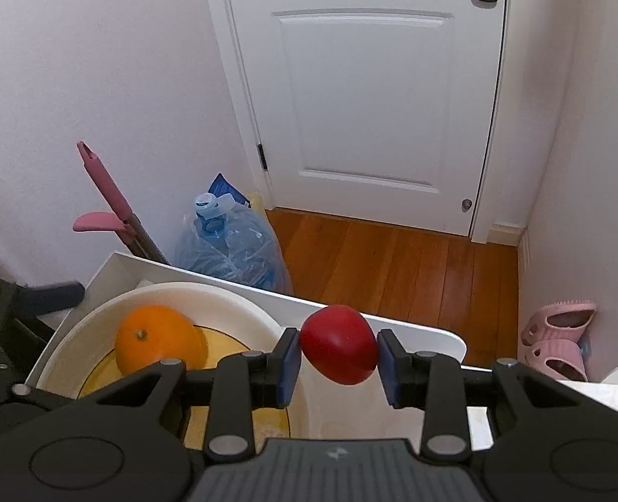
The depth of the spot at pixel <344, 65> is 37.7 inches.
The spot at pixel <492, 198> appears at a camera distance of 43.6 inches.
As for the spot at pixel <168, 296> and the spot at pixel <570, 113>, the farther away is the spot at pixel <570, 113>.
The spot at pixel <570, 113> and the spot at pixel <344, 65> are 25.0 inches apart.
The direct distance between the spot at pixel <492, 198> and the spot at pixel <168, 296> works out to 44.4 inches.
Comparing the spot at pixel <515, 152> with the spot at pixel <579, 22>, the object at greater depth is the spot at pixel <515, 152>.
